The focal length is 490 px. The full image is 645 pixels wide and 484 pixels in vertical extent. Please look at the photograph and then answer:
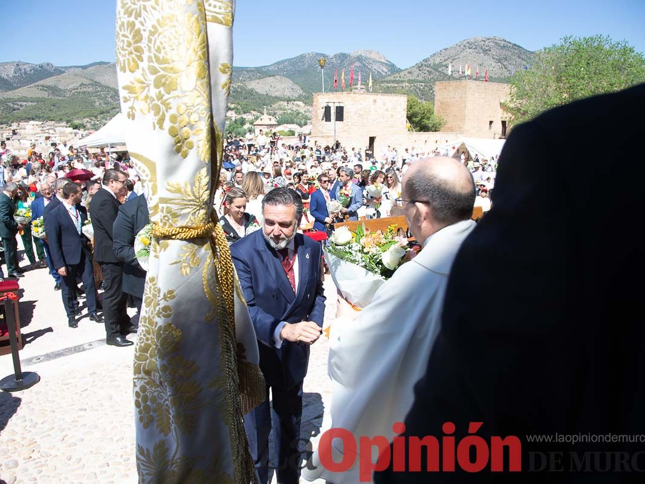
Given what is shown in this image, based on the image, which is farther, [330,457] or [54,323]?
[54,323]

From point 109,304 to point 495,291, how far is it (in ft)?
21.9

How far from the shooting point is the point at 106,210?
6489 millimetres

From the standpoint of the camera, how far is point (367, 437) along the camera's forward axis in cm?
236

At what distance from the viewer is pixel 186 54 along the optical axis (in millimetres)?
1614

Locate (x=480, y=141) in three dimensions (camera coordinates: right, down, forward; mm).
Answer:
(11097, -7050, 34200)

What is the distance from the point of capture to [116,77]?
1767 millimetres

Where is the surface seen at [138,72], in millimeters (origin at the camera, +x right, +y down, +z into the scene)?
(-621, -571, 1642)

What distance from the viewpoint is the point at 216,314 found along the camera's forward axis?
1.87 m

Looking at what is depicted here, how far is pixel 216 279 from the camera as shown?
74.1 inches

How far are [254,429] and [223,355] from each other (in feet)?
5.47

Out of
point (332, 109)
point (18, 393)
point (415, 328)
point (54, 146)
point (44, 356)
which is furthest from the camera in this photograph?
point (332, 109)

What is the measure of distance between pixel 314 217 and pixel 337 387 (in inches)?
279

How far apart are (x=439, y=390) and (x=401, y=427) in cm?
66

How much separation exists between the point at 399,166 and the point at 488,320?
3277cm

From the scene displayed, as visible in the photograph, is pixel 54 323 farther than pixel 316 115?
No

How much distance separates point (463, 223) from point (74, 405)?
15.2ft

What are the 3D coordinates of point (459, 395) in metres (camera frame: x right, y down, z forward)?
(0.21, 0.24, 0.76)

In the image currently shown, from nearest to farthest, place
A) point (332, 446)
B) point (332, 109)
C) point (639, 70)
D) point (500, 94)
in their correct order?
1. point (332, 446)
2. point (639, 70)
3. point (332, 109)
4. point (500, 94)

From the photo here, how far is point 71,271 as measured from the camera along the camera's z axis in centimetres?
763

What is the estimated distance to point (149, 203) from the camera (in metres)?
1.74

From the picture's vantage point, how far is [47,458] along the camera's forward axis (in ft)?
13.8

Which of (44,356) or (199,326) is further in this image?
(44,356)
